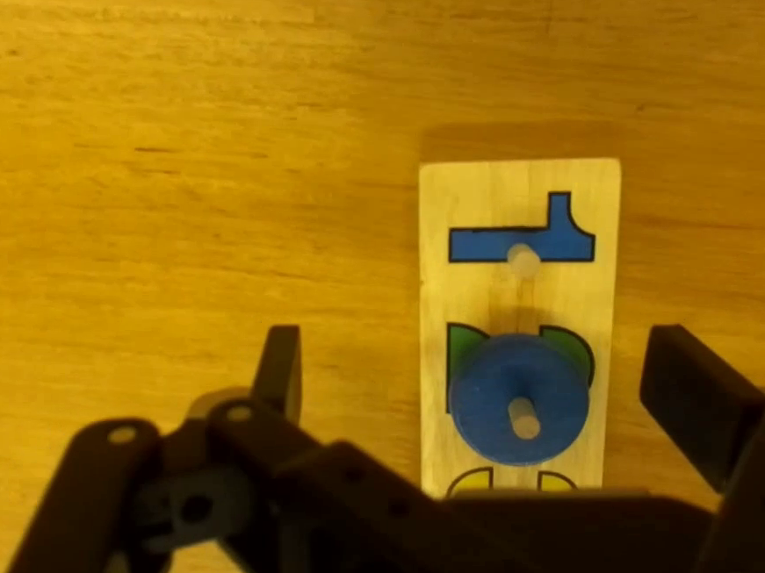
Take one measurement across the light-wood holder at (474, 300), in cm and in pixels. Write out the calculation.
Real span ≈ 5.5 cm
Edges: (420, 327), (612, 327)
Span in pixels = 612 - 420 = 192 px
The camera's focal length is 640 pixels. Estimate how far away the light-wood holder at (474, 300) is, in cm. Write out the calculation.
Distance from the camera = focal length * real span / span in pixels = 640 * 5.5 / 192 = 18.3 cm
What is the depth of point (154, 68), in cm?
18.5
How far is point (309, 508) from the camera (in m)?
0.087
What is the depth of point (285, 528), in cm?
9.4
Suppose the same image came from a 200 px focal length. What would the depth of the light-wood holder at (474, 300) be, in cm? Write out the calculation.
Distance from the camera = focal length * real span / span in pixels = 200 * 5.5 / 192 = 5.7 cm
